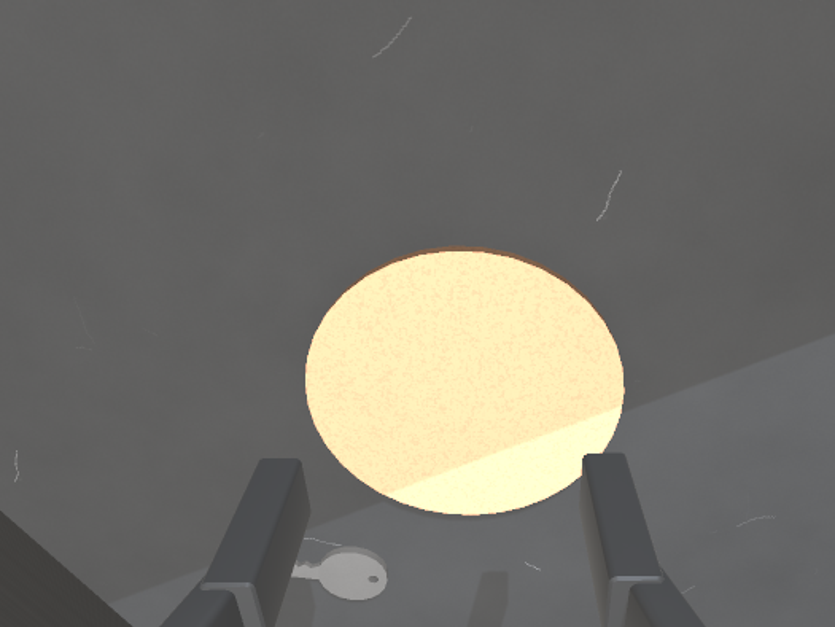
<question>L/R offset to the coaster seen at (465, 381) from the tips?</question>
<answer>Right 0.3cm.</answer>
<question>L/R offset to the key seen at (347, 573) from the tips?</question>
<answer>Left 4.3cm.</answer>
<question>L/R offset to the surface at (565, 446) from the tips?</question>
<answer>Right 3.6cm.</answer>
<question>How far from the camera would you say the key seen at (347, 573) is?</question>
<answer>~23.8cm.</answer>
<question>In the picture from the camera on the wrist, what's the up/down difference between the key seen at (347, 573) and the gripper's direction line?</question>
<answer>Down 10.2cm.</answer>
